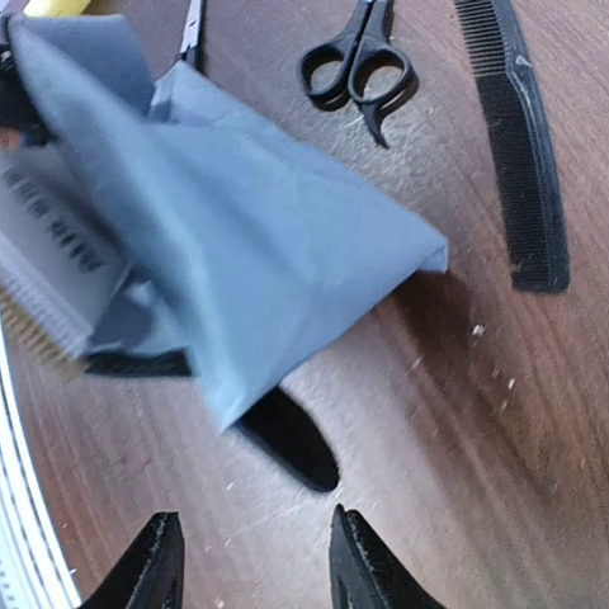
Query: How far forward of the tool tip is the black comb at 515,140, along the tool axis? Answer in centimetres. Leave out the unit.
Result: 8.1
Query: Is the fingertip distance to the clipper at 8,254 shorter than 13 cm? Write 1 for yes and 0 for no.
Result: 1
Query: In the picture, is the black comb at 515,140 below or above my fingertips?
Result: above
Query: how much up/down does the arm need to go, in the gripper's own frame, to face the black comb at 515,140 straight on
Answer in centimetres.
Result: up by 8.9
